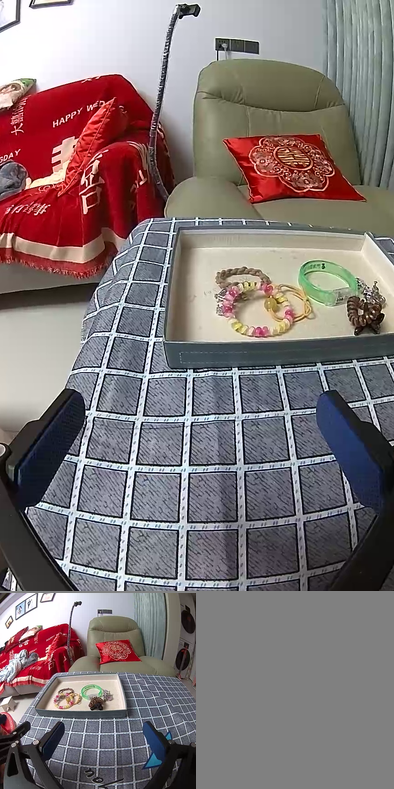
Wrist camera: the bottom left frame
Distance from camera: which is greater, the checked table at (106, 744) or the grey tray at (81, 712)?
the grey tray

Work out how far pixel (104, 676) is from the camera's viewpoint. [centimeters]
about 40.9 cm

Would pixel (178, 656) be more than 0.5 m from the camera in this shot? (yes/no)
yes

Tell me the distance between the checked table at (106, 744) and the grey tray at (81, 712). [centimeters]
about 10.3 cm

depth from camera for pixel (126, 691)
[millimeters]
about 343 mm

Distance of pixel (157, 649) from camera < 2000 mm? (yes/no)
yes

